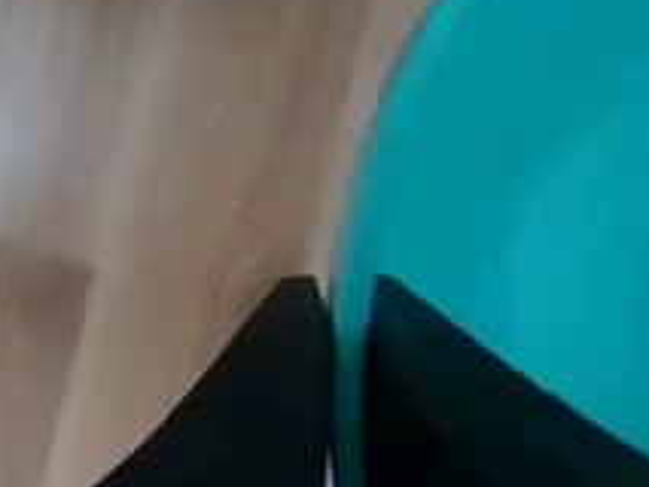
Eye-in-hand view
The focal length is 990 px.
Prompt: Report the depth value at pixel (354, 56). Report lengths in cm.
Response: 21.4 cm

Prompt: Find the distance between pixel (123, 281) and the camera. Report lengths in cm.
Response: 21.0 cm

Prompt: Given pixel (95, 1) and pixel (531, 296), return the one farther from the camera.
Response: pixel (95, 1)

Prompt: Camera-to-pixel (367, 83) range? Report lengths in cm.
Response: 21.5 cm

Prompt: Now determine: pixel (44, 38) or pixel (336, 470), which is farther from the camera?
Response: pixel (44, 38)

